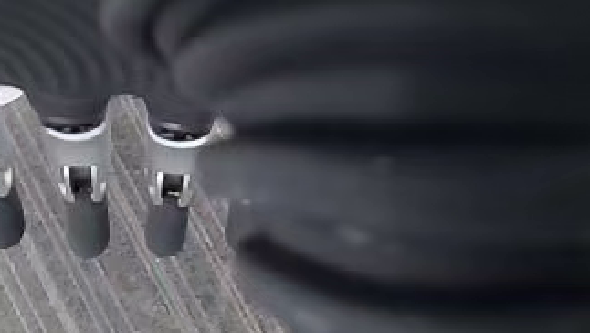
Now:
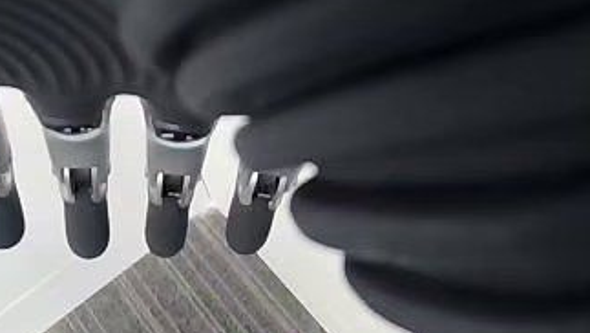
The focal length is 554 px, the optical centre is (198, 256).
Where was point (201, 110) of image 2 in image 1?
on the gripper
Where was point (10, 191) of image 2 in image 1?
on the gripper
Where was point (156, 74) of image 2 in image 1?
on the gripper
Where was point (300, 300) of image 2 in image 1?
hidden
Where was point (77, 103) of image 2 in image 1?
on the gripper
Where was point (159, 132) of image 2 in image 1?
on the gripper
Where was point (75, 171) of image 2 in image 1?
on the gripper
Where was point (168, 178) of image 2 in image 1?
on the gripper
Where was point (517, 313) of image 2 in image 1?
on the gripper
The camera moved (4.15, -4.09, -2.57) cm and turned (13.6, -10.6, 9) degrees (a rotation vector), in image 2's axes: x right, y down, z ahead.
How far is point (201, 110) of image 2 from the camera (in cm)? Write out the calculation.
Same point in image 1: it moves with the camera, so can't triangulate
Estimated depth ≈ 8.1 cm
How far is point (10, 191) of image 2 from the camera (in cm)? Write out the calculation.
Same point in image 1: it moves with the camera, so can't triangulate
Estimated depth ≈ 15.3 cm
